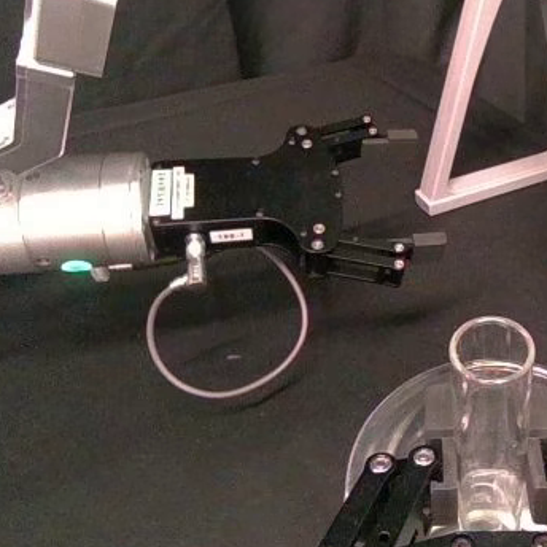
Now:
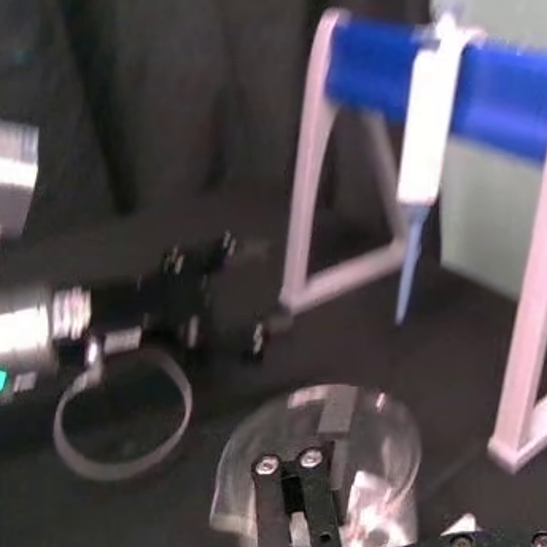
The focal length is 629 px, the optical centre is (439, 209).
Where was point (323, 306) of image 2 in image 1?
[466, 213]
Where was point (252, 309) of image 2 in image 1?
[386, 211]
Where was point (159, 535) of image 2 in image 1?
[262, 478]
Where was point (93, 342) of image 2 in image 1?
[195, 237]
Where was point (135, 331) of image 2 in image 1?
[249, 226]
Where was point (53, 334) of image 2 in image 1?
[148, 216]
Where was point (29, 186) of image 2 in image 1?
[108, 6]
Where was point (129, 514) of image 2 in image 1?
[229, 443]
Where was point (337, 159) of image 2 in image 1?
hidden
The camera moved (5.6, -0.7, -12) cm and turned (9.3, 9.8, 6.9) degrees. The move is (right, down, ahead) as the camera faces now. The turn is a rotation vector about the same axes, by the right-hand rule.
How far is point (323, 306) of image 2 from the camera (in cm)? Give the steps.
In image 1: (466, 213)
Lens distortion: small
Without the rotation = (466, 213) rotated by (-9.3, -9.8, -6.9) degrees = (364, 320)
Disparity in x = 364 - 323 = 41 px
Pixels from centre = 364 - 439 = -75 px
Depth = (focal length · move right - pixels from centre · move ahead) / disparity = (629 · 5.6 - (-75) · (-12)) / 41 = (3522.4 - 900) / 41 = 2622.4 / 41 = 64.0 cm
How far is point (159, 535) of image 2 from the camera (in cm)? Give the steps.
In image 1: (262, 478)
Lens distortion: small
Without the rotation = (262, 478) rotated by (-9.3, -9.8, -6.9) degrees = (162, 663)
Disparity in y = 663 - 535 = 128 px
Pixels from centre = 663 - 209 = 454 px
Depth = (focal length · move down - pixels from centre · move ahead) / disparity = (629 · (-0.7) - 454 · (-12)) / 128 = (-440.3 - (-5448)) / 128 = 5007.7 / 128 = 39.1 cm
